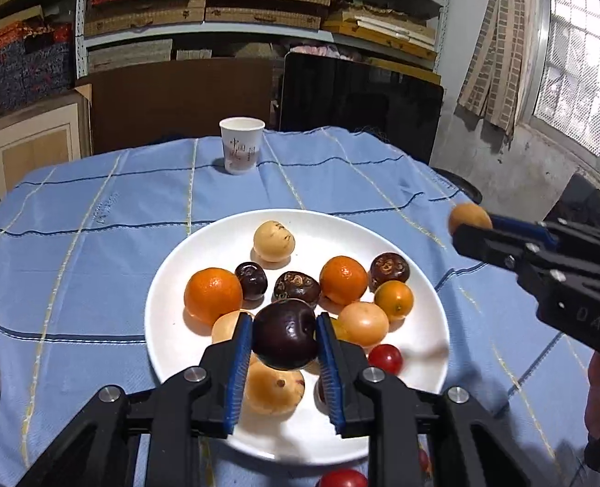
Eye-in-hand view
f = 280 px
Measure how far the white plate at 176,344 and the dark purple plum at 285,334 are from each other.
[A] 4.9 in [B] 10.5 in [C] 3.4 in [D] 7.2 in
A

If I'm looking through this camera, how far away is the white plate at 176,344?
[A] 7.5 in [B] 3.9 in [C] 2.0 in [D] 1.0 in
A

Does the camera see the dark purple plum at 285,334 from a shorter distance than the blue-clothed worktop at 79,271?
[A] No [B] Yes
B

what is distance of point 144,274 to the camera
[A] 10.2 in [B] 2.2 in [C] 4.8 in
A

